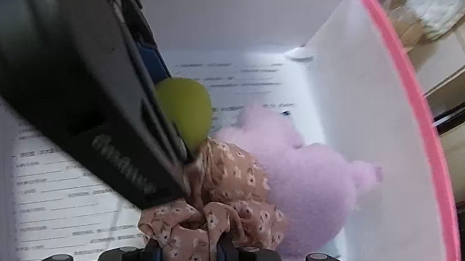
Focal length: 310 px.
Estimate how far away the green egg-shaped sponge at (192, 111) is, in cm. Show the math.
Physical size: about 3.9 cm
Opposite edges: (169, 77), (208, 135)
Size in the image = sqrt((208 - 169)^2 + (135 - 77)^2) = 70 px
Distance = focal length * physical size / size in the image = 310 * 3.9 / 70 = 17.3 cm
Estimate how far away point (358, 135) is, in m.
0.20
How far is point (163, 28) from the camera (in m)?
0.20
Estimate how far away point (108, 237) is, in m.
0.20
